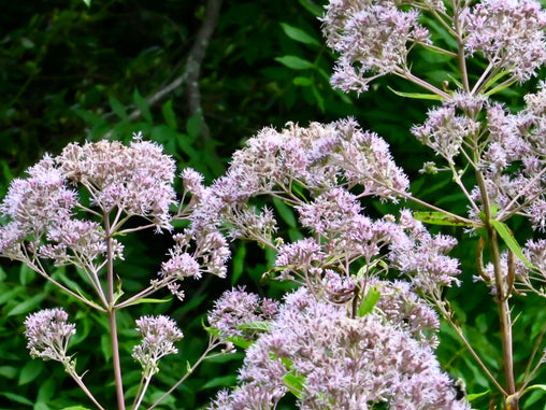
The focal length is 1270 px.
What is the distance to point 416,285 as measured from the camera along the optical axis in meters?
2.95

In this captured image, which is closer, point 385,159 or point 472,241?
point 385,159

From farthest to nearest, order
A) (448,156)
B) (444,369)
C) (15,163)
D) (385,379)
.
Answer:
(15,163), (444,369), (448,156), (385,379)

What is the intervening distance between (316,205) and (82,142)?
3.08 meters

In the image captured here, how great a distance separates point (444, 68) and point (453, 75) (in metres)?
0.11

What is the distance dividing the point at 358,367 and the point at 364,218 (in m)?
0.74

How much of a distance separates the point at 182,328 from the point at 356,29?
2651 mm

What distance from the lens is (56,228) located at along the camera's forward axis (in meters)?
2.99

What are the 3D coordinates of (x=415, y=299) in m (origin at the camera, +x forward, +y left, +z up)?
(2.79, -0.31, -0.21)

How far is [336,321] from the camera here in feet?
7.00

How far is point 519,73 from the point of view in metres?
2.82

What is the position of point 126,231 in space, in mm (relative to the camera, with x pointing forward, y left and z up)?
(2884, 333, -61)

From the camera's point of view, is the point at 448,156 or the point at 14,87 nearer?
the point at 448,156

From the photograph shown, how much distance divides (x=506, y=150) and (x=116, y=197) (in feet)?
2.91

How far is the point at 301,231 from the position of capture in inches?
218

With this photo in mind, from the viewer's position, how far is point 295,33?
5210 millimetres

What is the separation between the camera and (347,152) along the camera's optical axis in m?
2.79

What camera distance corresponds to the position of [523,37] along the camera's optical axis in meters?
2.85

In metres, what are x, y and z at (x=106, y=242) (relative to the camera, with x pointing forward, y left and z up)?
(3.26, 0.43, -0.10)

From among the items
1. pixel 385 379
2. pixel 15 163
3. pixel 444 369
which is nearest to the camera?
pixel 385 379

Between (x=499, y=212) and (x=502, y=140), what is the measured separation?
16cm

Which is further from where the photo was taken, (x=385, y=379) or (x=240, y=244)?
(x=240, y=244)

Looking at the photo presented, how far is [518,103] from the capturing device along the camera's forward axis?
5512 mm
